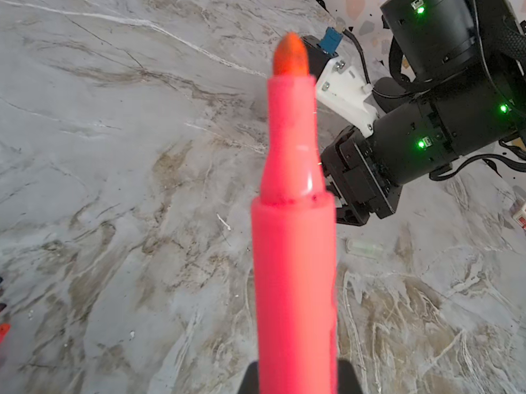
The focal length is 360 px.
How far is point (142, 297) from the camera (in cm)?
25.1
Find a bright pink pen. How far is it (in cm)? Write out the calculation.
Position in the image: (292, 207)
Edges: (254, 253), (335, 252)
Apparent span = sqrt((335 - 254)^2 + (253 - 252)^2) = 81 px
Real span: about 1.4 cm
Distance from the camera = focal length * real span / apparent span = 360 * 1.4 / 81 = 6.2 cm
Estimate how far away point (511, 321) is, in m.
0.400
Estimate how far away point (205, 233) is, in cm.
30.4
